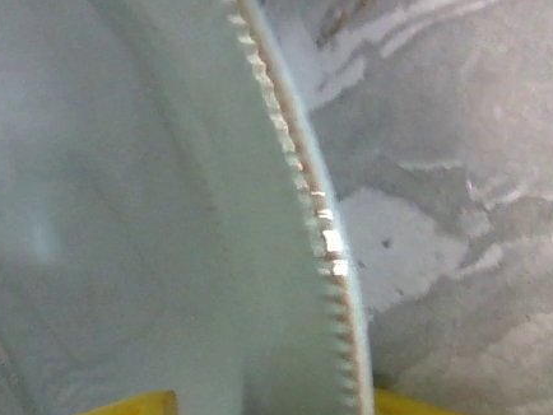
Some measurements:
### Is the surface at 21,265 further away from the camera than the surface at 258,404?
yes

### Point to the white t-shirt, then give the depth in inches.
I can't see the white t-shirt here.

### Does this frame include the teal plate?
yes

